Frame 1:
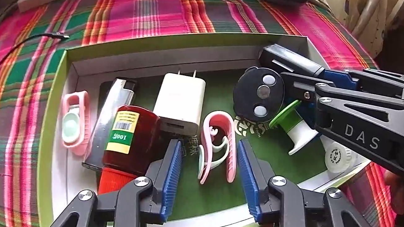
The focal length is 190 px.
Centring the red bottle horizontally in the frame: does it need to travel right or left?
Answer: Right
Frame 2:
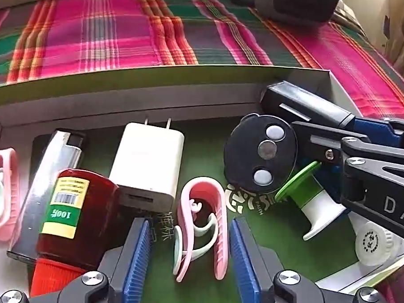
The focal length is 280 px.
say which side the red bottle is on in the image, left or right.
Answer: Left
